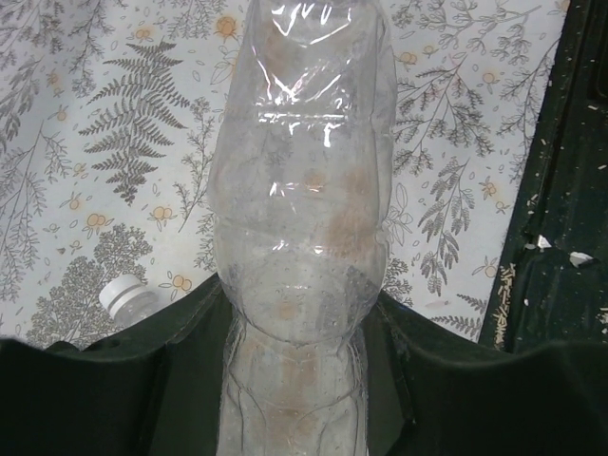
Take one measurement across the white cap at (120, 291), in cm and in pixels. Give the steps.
Physical span ≈ 2.8 cm
Edge pixels: (104, 305), (137, 279)
Apparent span = √((137 − 104)² + (305 − 279)²) = 42 px
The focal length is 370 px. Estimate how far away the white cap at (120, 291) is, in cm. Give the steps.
Distance = focal length × physical span / apparent span = 370 × 2.8 / 42 = 24.7 cm
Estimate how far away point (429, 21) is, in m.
0.319
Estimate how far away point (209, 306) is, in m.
0.102
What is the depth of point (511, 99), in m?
0.299
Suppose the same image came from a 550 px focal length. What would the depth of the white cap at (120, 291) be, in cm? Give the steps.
Distance = focal length × physical span / apparent span = 550 × 2.8 / 42 = 36.7 cm
